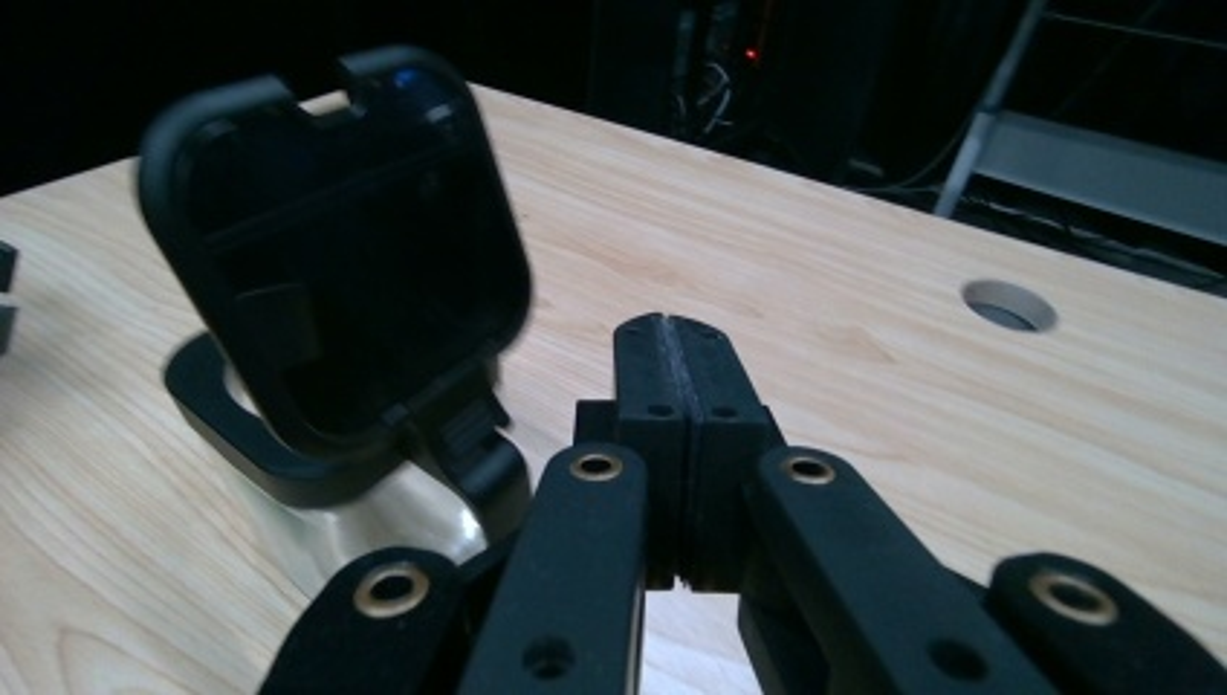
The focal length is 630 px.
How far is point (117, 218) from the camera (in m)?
0.379
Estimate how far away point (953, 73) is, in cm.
155.9
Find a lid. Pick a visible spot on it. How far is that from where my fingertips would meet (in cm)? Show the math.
Where the fingertips would meet: at (662, 383), depth ≈ 11.2 cm
Lid: at (331, 218), depth ≈ 11.9 cm
Forward = object depth − fingertip depth = 11.9 − 11.2 = 0.7 cm
Right of the fingertips ≈ -6.2 cm
Down from the fingertips ≈ -3.1 cm
Total distance = √(forward² + right² + down²) = √(0.7² + (-6.2)² + (-3.1)²) = 7.0 cm
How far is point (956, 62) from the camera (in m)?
1.546
